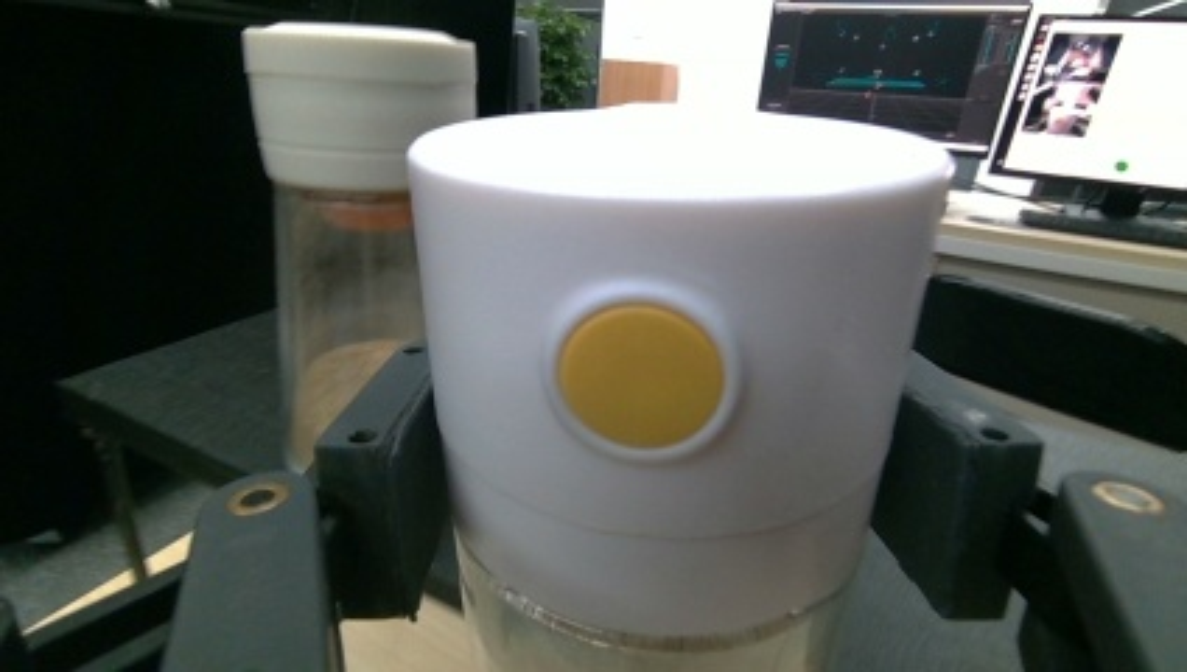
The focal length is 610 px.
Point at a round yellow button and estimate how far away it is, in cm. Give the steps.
Pixel: (639, 368)
Edge pixels: (558, 376), (723, 376)
Apparent size = 723 − 558 = 165 px
True size ≈ 1.6 cm
Distance = focal length × true size / apparent size = 610 × 1.6 / 165 = 5.9 cm
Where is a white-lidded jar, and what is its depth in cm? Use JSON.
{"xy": [356, 85], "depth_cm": 13.2}
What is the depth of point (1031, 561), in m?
0.07
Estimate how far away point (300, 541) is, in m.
0.06
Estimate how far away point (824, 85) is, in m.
1.63
